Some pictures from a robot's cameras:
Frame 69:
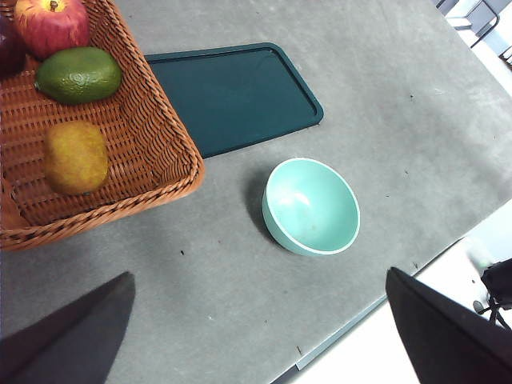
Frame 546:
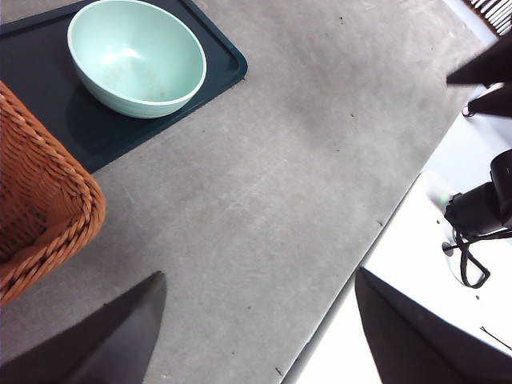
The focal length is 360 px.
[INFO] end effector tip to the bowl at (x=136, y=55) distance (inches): 14
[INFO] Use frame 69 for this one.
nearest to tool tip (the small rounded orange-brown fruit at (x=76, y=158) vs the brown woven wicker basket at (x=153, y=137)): small rounded orange-brown fruit
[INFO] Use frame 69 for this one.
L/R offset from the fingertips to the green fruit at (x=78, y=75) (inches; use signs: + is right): -7
